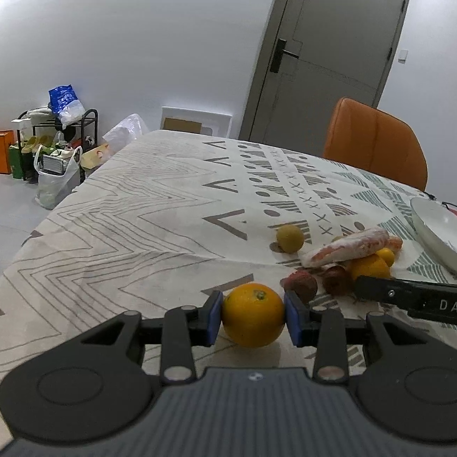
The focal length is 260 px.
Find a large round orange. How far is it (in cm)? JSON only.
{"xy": [252, 310], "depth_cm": 12.5}
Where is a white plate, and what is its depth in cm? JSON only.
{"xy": [443, 232], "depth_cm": 39.6}
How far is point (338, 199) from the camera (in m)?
0.376
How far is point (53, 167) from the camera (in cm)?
116.4
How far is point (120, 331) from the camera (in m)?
0.084
